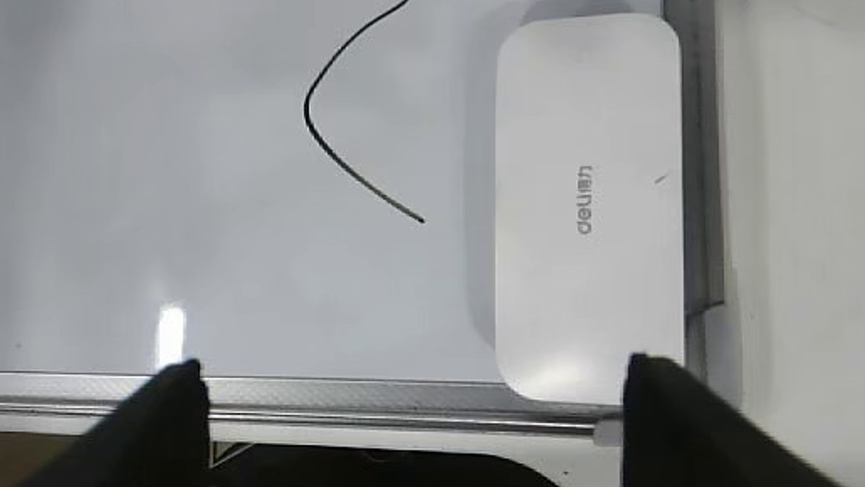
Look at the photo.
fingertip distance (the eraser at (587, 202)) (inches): 6
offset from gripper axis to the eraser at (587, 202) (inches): 2 to the right and 1 down
